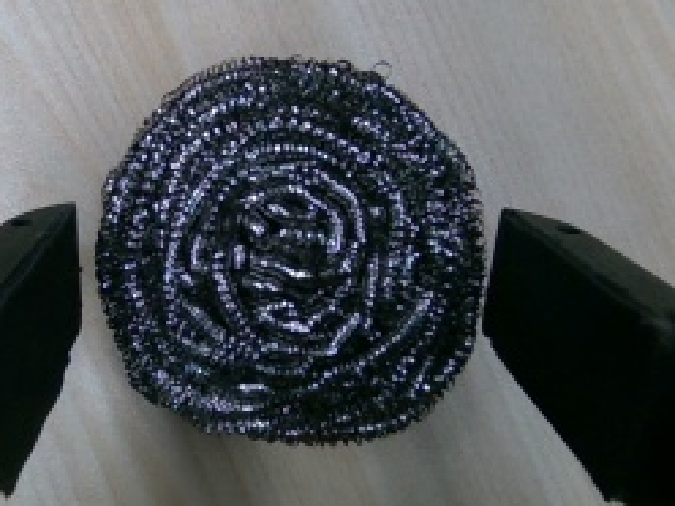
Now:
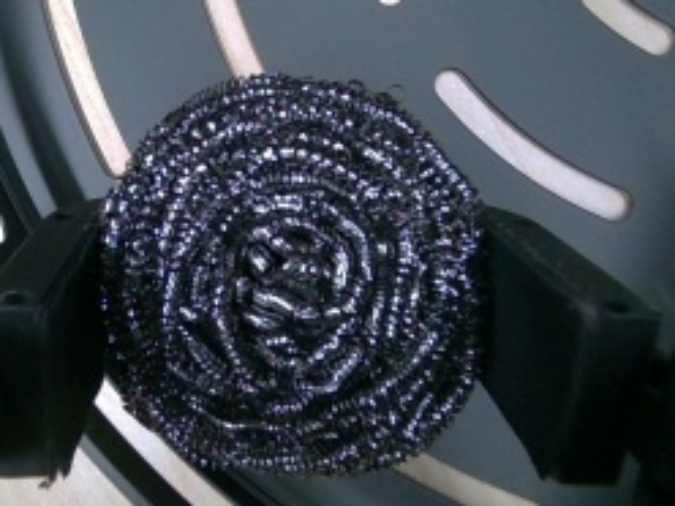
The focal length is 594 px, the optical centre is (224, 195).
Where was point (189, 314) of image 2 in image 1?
moved
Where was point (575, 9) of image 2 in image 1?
out of view
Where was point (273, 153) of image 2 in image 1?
moved
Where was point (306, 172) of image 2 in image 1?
moved
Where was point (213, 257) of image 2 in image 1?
moved
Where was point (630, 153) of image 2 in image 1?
out of view
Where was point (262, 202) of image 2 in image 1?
moved
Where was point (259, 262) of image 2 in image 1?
moved
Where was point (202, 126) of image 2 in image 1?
moved
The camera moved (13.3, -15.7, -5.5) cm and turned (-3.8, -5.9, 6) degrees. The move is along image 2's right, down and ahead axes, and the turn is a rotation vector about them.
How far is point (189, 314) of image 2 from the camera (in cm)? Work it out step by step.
Match in image 1: it moved, so can't triangulate
Depth ≈ 8.1 cm
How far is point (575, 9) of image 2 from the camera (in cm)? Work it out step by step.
Match in image 1: out of view, so can't triangulate
Depth ≈ 14.4 cm
